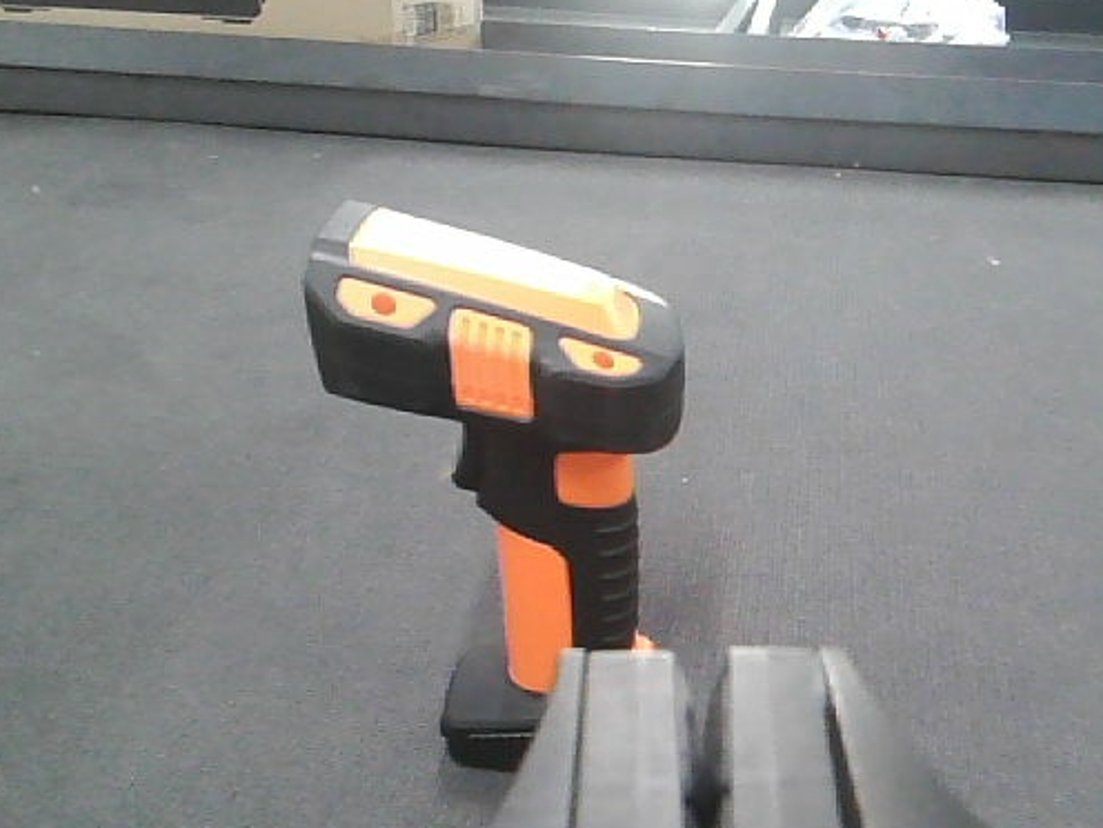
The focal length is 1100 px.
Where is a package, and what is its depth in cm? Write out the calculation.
Pixel: (892, 7)
Endpoints: (816, 3), (1003, 12)
Size in the image = sqrt((1003 - 816)^2 + (12 - 3)^2) = 187 px
Actual size: about 26.6 cm
Depth = focal length * actual size / size in the image = 1100 * 26.6 / 187 = 156.5 cm
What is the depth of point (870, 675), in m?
0.417
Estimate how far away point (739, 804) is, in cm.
8.9
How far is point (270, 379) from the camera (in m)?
0.601
